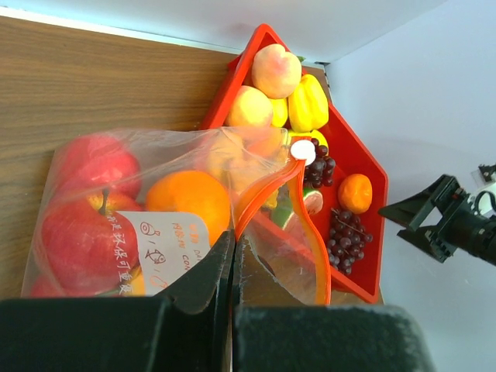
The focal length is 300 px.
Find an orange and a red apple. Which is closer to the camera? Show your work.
Orange: at (355, 189), depth ≈ 61.9 cm
Red apple: at (95, 160), depth ≈ 25.9 cm
Comparison: 25.9 < 61.9
Closer: red apple
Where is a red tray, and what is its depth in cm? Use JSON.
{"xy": [352, 156], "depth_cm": 64.1}
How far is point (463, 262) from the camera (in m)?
0.66
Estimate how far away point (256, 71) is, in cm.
41.1
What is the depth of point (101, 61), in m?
0.36
